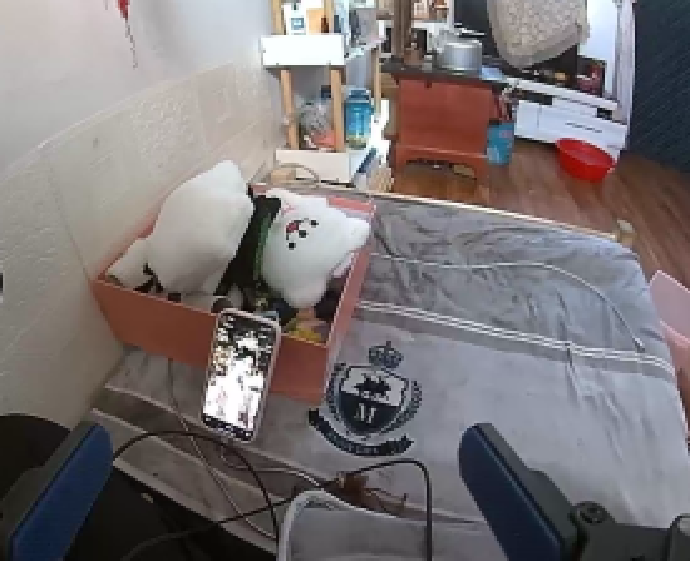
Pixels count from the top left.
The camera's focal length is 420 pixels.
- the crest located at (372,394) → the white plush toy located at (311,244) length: 0.209 m
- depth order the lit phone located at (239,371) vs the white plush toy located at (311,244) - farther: The white plush toy
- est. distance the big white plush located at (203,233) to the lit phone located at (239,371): 0.162 m
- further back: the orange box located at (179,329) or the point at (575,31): The point at (575,31)
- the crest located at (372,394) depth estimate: 0.518 m
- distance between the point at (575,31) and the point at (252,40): 2.111 m
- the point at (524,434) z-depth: 0.464 m
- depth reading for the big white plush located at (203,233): 0.456 m
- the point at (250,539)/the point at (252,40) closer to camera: The point at (250,539)
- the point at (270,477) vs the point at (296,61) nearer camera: The point at (270,477)
